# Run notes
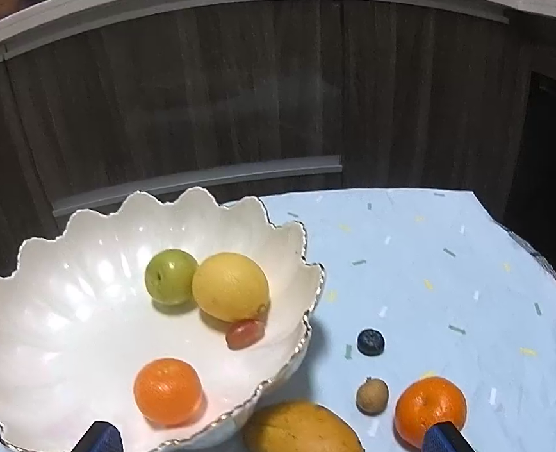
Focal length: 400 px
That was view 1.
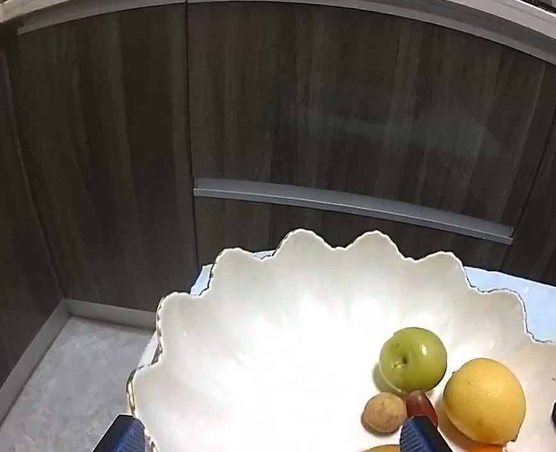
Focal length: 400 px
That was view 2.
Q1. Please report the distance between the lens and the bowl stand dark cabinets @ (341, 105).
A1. The bowl stand dark cabinets @ (341, 105) sit 23.1 inches from the camera.

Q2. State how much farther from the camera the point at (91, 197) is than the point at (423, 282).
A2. From the viewpoint, the point at (91, 197) is farther than the point at (423, 282) by approximately 17.0 inches.

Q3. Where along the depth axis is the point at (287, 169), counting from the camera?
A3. The camera sees the point at (287, 169) at a depth of 25.8 inches.

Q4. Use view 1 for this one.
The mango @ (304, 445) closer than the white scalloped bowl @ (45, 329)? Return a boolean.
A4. true

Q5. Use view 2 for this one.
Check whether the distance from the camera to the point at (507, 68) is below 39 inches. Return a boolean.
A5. true

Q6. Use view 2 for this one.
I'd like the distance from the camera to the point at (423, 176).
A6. The camera's distance to the point at (423, 176) comes out to 24.4 inches.

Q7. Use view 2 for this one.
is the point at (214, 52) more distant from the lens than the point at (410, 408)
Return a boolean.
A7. true

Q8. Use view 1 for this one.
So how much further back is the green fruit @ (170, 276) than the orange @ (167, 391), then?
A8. Compared with the orange @ (167, 391), the green fruit @ (170, 276) is farther from the lens by 3.6 inches.

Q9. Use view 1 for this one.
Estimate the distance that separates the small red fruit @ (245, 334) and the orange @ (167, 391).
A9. The segment joining the small red fruit @ (245, 334) and the orange @ (167, 391) has a length of 3.3 inches.

